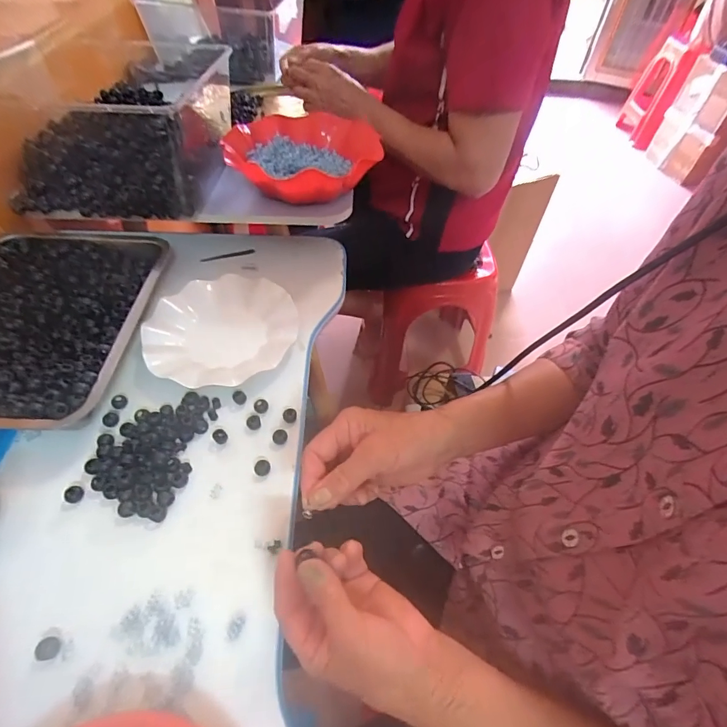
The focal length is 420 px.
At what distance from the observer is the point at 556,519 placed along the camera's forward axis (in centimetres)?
31.6

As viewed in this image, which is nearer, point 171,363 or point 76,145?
point 171,363

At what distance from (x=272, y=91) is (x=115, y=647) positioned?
3.288 feet

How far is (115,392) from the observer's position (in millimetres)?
466

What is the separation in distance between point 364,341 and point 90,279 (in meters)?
0.695

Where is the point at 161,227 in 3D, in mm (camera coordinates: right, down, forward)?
(-316, -212, 651)

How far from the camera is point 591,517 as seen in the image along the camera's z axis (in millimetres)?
292

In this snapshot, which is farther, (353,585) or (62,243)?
(62,243)

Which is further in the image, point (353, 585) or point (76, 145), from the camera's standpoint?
point (76, 145)

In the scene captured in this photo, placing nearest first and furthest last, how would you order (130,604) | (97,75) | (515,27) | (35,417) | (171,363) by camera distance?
(130,604) < (35,417) < (171,363) < (515,27) < (97,75)

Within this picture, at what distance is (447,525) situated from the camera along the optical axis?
17.24 inches

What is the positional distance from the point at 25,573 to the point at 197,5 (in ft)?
3.433

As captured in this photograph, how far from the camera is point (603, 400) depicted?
0.942 ft

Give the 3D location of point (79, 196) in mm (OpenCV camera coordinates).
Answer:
(-385, -226, 567)

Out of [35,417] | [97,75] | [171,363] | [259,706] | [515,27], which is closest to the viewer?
[259,706]

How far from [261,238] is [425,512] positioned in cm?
47.0

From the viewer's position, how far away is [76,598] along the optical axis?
34.8cm

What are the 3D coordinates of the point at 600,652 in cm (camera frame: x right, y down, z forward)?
(15.4, 18.7, 27.1)

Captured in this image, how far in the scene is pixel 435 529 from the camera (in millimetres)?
439

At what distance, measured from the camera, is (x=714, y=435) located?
218 millimetres

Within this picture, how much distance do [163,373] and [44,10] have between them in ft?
3.148

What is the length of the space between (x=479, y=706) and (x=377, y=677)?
7.2 cm

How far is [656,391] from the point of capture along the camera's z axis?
0.828 ft
